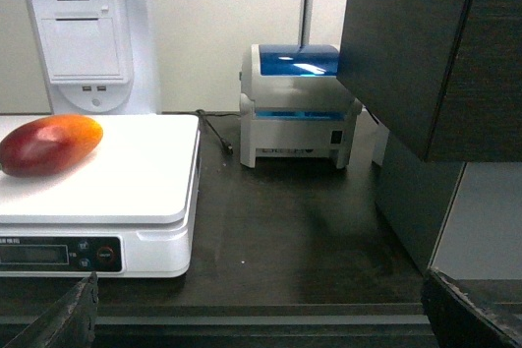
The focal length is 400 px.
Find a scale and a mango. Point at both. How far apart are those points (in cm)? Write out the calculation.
Scale: pixel (136, 231), depth ≈ 37.2 cm
Mango: pixel (46, 145), depth ≈ 40.2 cm
Gap in the image plane ≈ 12.9 cm
Depth gap = 40.2 - 37.2 = 3.0 cm
Straight-line distance = sqrt(gap in the image plane^2 + depth gap^2) = sqrt(12.9^2 + 3.0^2) = 13.2 cm
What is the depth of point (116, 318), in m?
0.384
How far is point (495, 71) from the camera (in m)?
0.256
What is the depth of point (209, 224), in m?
0.511
